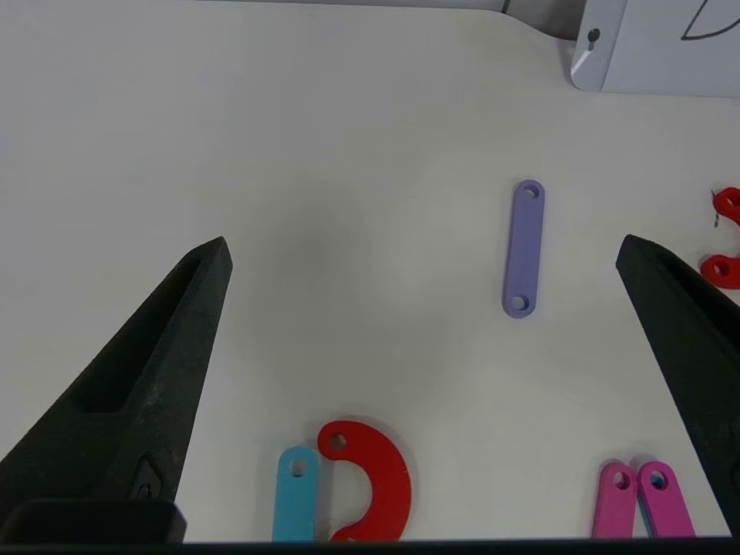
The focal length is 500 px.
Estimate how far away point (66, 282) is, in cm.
28.2
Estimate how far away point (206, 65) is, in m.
0.332
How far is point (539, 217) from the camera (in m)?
0.305
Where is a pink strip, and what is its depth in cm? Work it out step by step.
Position in the image: (615, 492)
Edge pixels: (596, 499), (635, 503)
Size in the image = √((635 - 596)² + (503 - 499)²) = 39 px
Physical size ≈ 2.1 cm
Distance = focal length · physical size / size in the image = 500 · 2.1 / 39 = 26.9 cm
